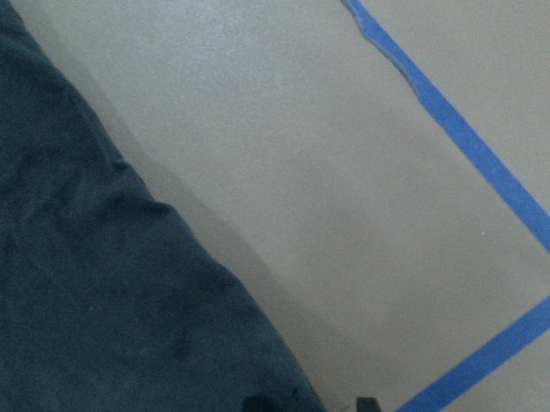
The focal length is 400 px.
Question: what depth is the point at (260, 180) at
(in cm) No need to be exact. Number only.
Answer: 18

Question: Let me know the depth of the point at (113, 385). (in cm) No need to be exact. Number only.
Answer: 17

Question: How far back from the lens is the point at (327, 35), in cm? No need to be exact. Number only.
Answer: 19

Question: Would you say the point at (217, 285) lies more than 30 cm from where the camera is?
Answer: no

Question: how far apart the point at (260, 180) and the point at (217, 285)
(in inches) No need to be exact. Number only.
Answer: 2

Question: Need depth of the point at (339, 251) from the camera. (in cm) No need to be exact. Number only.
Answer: 17

